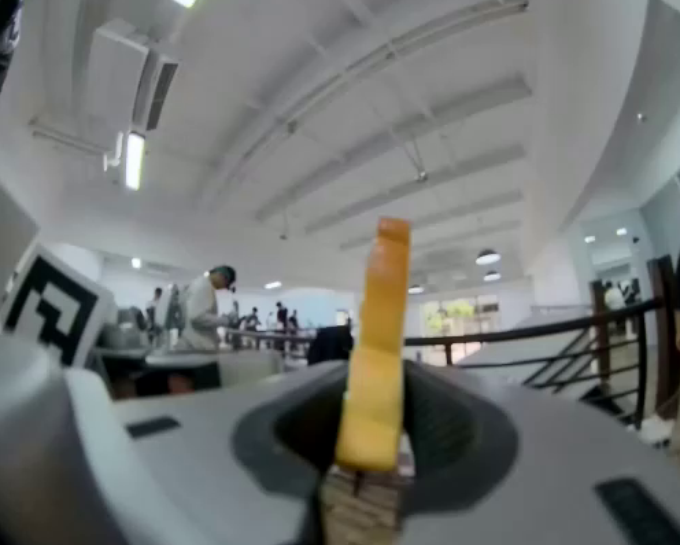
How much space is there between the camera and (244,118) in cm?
216.9

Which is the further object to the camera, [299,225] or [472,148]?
[299,225]

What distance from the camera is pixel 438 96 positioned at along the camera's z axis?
1.820 m

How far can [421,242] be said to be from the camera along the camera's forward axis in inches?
245.98

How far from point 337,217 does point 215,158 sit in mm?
2969

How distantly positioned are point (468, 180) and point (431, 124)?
1.836 m

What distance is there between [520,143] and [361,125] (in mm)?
2675

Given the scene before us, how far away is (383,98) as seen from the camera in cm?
197.2

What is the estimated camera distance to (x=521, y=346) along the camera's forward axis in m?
1.845

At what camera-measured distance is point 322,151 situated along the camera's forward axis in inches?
115.57

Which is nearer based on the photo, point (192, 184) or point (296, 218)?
point (192, 184)

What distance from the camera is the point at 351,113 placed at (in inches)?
87.83

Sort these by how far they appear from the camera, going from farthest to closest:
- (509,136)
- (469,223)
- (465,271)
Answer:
(465,271) → (469,223) → (509,136)

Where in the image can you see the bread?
(377,343)

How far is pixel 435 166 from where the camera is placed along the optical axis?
317.6 centimetres

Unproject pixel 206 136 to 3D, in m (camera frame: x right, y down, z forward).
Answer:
(-1.923, -1.831, 2.358)

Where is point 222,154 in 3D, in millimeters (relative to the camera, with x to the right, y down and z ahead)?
(-1834, -1746, 2732)

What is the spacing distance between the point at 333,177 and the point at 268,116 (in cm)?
143.1
